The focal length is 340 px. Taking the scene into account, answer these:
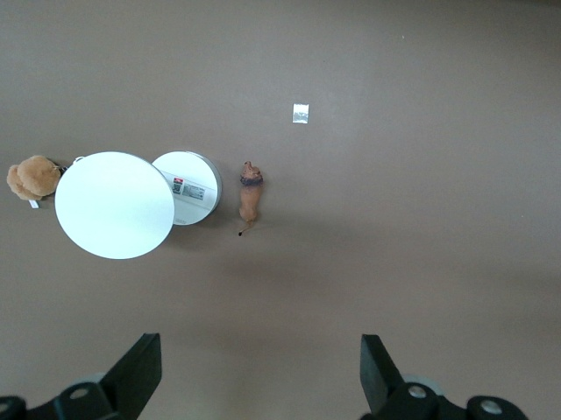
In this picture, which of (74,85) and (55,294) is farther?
(55,294)

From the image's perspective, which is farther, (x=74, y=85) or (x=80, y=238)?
(x=74, y=85)

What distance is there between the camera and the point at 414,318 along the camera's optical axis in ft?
1.994

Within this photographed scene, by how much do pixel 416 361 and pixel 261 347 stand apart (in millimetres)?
288

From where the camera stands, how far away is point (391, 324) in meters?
0.610

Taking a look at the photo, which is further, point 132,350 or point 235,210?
point 235,210

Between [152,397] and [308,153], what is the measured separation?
0.543m

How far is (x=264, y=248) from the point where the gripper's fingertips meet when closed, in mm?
423

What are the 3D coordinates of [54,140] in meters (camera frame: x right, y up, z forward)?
(-0.377, 0.121, 0.555)

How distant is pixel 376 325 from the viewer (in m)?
0.610

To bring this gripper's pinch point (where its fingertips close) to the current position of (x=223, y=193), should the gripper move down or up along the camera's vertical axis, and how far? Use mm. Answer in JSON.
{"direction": "up", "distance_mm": 96}

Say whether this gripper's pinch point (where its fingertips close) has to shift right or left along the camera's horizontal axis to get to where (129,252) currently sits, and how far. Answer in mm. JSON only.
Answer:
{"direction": "left", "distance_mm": 157}

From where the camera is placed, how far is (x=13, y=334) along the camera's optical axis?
24.48 inches

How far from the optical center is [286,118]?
1.788 feet

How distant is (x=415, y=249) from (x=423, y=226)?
0.141 feet

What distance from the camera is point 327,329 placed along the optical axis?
24.14 inches

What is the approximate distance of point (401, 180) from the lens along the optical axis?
56.2 cm

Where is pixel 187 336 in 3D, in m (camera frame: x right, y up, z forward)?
(-0.176, -0.225, 0.619)

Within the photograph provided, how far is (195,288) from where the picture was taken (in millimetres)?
601

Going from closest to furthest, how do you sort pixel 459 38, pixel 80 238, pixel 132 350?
1. pixel 132 350
2. pixel 80 238
3. pixel 459 38

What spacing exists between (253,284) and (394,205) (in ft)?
0.914

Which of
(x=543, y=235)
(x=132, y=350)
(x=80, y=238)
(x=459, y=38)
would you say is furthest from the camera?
(x=543, y=235)

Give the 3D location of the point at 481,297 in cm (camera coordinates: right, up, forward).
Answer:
(35.3, -15.0, 59.9)

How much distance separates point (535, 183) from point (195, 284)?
0.601 m

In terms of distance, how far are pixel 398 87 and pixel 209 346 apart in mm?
552

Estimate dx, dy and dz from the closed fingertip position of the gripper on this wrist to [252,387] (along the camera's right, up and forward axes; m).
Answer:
(-0.049, -0.265, 0.473)

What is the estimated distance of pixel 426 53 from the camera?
52.4 centimetres
